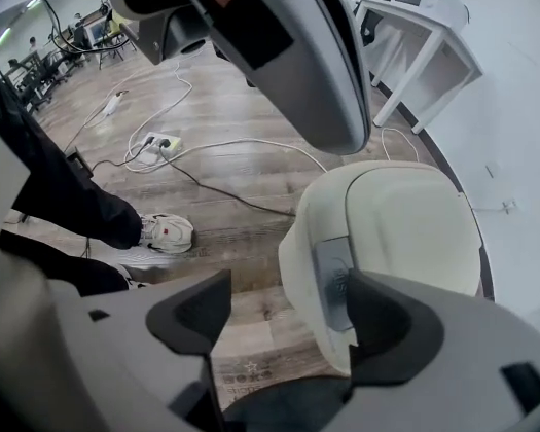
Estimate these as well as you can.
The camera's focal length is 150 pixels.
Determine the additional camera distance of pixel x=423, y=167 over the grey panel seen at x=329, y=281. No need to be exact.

about 4 centimetres

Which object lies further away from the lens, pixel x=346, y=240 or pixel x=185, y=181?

pixel x=185, y=181

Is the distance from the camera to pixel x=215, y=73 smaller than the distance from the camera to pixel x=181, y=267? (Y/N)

N

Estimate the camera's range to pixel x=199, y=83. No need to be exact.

about 79 centimetres

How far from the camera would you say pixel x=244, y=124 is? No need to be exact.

about 67 centimetres

